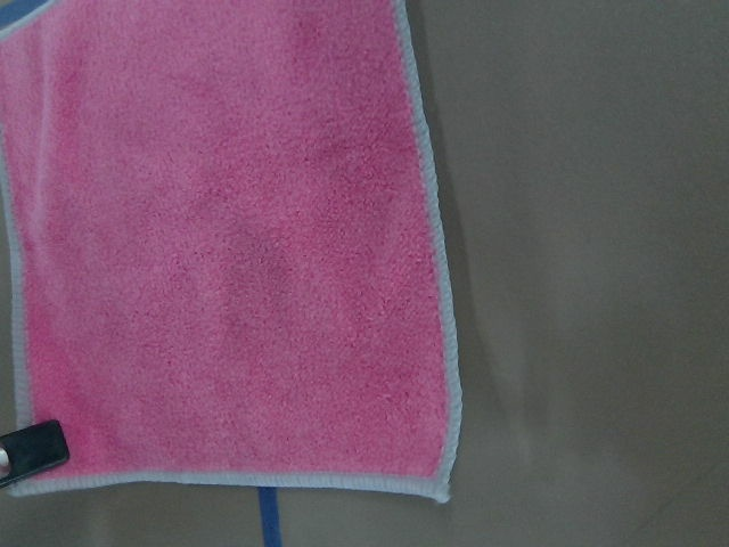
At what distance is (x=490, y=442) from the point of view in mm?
193

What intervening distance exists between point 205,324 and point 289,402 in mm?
53

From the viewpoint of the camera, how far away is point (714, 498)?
166mm

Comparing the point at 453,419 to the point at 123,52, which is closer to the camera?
the point at 453,419

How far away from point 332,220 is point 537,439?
111mm

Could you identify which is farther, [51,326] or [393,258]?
[51,326]

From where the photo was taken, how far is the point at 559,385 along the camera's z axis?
0.598 feet

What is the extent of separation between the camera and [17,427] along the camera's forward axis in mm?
301

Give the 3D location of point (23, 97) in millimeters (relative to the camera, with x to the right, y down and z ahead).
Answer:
(-179, -93, 277)

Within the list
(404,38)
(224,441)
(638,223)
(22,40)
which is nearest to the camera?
(638,223)

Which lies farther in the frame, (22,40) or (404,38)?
(22,40)

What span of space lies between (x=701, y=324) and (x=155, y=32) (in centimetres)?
24.3

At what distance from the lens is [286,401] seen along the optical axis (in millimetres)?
222

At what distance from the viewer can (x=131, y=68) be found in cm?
24.2

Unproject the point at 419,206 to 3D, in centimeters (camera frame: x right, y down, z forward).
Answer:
(2.1, -2.4, 19.3)

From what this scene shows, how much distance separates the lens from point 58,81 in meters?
0.26

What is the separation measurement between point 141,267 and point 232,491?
0.11 metres

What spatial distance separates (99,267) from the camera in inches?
10.29

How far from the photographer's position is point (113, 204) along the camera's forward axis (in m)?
0.25

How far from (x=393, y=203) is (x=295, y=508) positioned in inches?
5.45

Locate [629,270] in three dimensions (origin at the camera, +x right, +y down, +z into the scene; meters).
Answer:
(0.086, -0.001, 0.170)

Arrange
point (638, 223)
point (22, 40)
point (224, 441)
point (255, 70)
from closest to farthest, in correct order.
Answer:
point (638, 223)
point (255, 70)
point (224, 441)
point (22, 40)

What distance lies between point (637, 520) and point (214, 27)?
245mm
